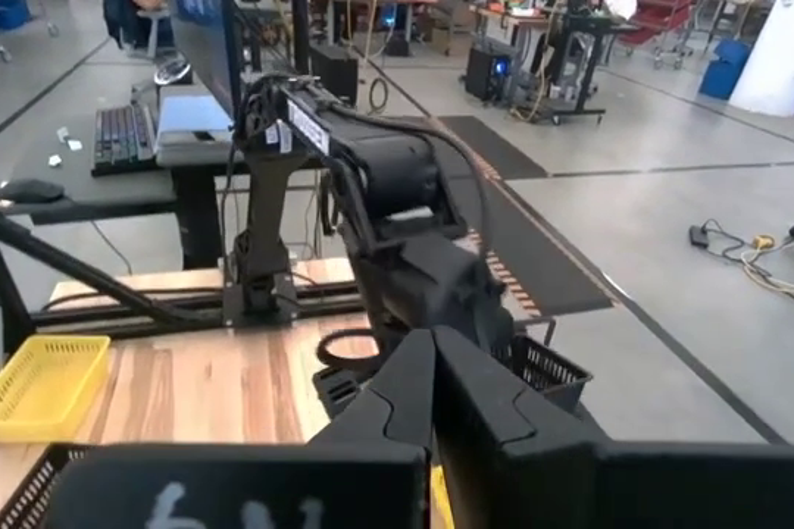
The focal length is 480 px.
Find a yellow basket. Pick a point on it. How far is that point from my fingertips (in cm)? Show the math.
Where the fingertips would meet: pixel (432, 347), depth ≈ 10.9 cm
Yellow basket: pixel (31, 409), depth ≈ 63.6 cm
Ahead = object depth - fingertip depth = 63.6 - 10.9 = 52.7 cm
Right of the fingertips ≈ -49.0 cm
Down from the fingertips ≈ 17.4 cm
Distance = √(ahead² + right² + down²) = √(52.7² + (-49.0)² + 17.4²) = 74.0 cm
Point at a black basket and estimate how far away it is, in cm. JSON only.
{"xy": [31, 492], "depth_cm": 52.3}
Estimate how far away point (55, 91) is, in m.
4.244
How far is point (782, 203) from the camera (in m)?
3.468
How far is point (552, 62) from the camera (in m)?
4.877
